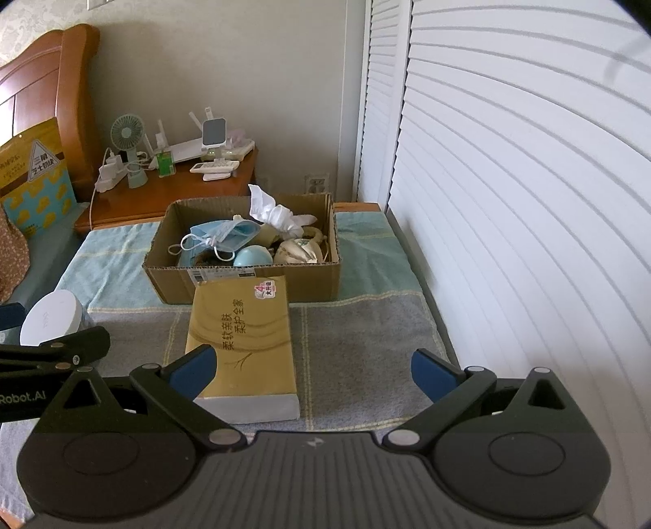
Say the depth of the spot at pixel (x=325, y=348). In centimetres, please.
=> 30.9cm
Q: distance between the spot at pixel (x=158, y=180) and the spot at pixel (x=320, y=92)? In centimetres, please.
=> 55.5cm
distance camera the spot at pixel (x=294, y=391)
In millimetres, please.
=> 218mm
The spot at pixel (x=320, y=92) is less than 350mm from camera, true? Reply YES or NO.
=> NO
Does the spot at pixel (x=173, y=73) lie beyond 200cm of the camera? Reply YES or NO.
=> NO
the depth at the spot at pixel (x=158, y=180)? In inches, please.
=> 29.2in
